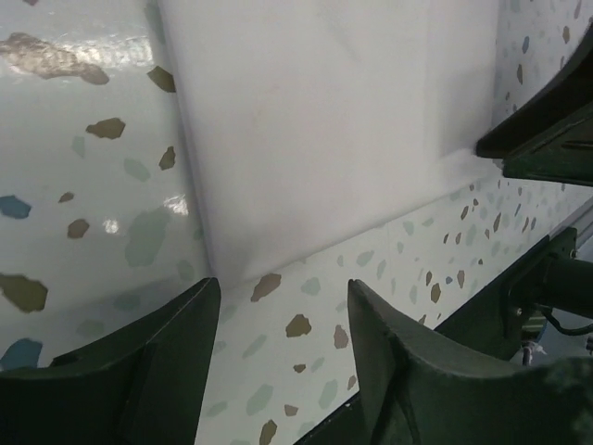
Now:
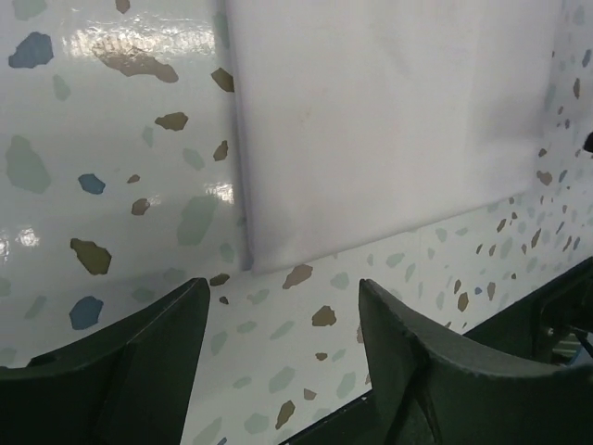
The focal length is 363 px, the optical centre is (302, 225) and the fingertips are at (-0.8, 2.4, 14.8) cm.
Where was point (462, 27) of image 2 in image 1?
[411, 15]
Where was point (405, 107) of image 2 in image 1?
[361, 99]
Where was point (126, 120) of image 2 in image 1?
[50, 130]
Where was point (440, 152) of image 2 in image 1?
[400, 144]
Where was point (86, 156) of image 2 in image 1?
[5, 174]
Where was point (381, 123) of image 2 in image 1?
[338, 118]
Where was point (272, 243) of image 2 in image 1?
[234, 255]
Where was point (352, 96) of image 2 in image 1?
[305, 91]
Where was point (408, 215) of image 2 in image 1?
[373, 212]
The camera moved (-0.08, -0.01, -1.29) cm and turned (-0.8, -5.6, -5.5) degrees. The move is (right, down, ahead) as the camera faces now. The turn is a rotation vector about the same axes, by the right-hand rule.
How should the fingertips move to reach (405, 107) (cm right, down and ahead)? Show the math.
Same point in image 1: (361, 99)
Lens distortion: small
Without the rotation = (361, 99) rotated by (0.8, 5.6, 5.5) degrees = (411, 99)
Disparity in y = 99 - 107 = -8 px, too small to triangulate
Estimated depth ≈ 21.9 cm
Right of the camera = (x - centre x) × depth / focal length = (405 - 302) × 21.9 / 363 = 6.2 cm
Down from the camera = (y - centre y) × depth / focal length = (107 - 225) × 21.9 / 363 = -7.1 cm
From the fingertips = (right, down, depth) - fingertips = (6.2, -7.1, 21.9) - (-0.8, 2.4, 14.8) = (7.0, -9.5, 7.1) cm
Between the fingers? no
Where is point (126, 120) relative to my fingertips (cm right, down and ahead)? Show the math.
Same point in image 1: (50, 130)
Lens distortion: small
Without the rotation = (50, 130) rotated by (0.8, 5.6, 5.5) degrees = (108, 109)
Disparity in x = 108 - 126 = -18 px
Pixels from centre = 108 - 302 = -194 px
Depth = (focal length × move right - pixels from centre × move ahead) / disparity = (363 × (-0.08) - (-194) × (-1.29)) / (-18) = (-29.04 - 250.26) / (-18) = -279.3 / (-18) = 15.5 cm
Right of the camera = (x - centre x) × depth / focal length = (126 - 302) × 15.5 / 363 = -7.5 cm
Down from the camera = (y - centre y) × depth / focal length = (120 - 225) × 15.5 / 363 = -4.5 cm
From the fingertips = (right, down, depth) - fingertips = (-7.5, -4.5, 15.5) - (-0.8, 2.4, 14.8) = (-6.7, -6.9, 0.7) cm
Between the fingers? no
